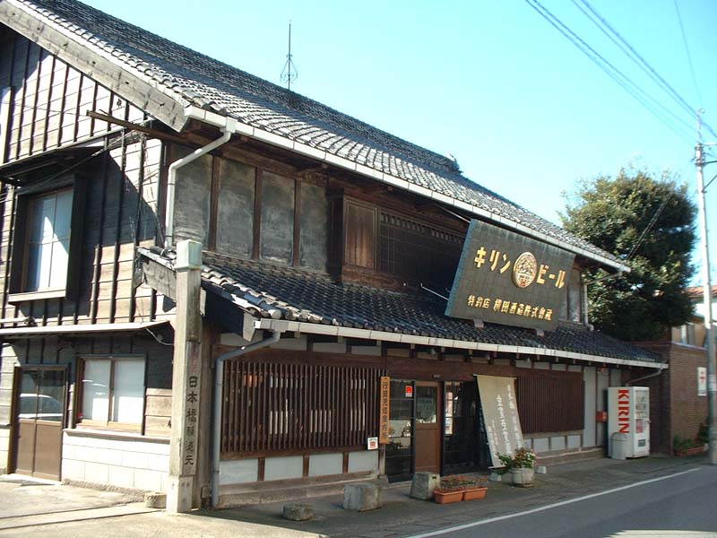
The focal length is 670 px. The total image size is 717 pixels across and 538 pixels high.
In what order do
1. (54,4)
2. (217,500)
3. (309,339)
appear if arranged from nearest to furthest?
(217,500) → (309,339) → (54,4)

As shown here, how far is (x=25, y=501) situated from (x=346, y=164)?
7556mm

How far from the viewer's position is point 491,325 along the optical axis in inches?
627

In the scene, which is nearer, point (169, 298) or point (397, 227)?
point (169, 298)

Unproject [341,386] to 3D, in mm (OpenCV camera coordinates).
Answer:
(-302, 2144, 12219)

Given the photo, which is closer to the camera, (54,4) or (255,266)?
(255,266)

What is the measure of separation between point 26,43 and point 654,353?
20.6 m

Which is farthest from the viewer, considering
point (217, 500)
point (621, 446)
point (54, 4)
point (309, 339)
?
point (621, 446)

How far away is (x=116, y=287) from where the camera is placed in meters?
11.3

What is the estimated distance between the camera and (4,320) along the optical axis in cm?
1339

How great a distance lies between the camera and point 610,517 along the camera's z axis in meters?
10.6

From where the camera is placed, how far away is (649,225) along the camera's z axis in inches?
987

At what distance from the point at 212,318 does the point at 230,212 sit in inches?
99.6

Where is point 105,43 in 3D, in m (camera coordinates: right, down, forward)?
(-4.43, -3.95, 11.76)

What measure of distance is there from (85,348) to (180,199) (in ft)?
11.2

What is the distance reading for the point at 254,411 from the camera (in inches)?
420

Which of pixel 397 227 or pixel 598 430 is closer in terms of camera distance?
pixel 397 227

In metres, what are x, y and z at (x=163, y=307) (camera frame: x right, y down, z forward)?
(-3.03, 0.59, 10.45)

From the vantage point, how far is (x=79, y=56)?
39.7ft

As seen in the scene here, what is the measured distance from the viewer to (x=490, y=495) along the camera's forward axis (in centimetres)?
1312

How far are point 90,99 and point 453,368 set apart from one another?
9.37 meters

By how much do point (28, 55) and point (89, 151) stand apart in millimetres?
4163

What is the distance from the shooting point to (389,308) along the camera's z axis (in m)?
13.1
